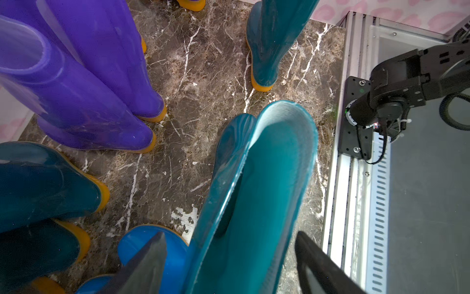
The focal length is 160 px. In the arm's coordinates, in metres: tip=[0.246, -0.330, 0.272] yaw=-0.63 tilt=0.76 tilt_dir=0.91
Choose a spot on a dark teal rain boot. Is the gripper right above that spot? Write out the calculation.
Dark teal rain boot: at (278, 18)
Where the gripper would land: (226, 209)
Gap right in the image ≈ 0.079 m
Gap up in the image ≈ 0.269 m
Image right, in the arm's axes = (cos(yaw), sin(yaw)) = (cos(-0.63), sin(-0.63)) = (0.808, -0.589)
Image up, in the arm's axes = (-sin(yaw), cos(yaw)) = (0.589, 0.808)
Move = gap right * image right + gap up * image up = 0.079 * (0.808, -0.589) + 0.269 * (0.589, 0.808) = (0.222, 0.171) m
Target = tip + move = (0.246, -0.330) + (0.222, 0.171) = (0.468, -0.159) m
Length of the move = sqrt(0.222^2 + 0.171^2) = 0.280 m
Lined up (within 0.02 m)? 0.280 >= 0.02, so no
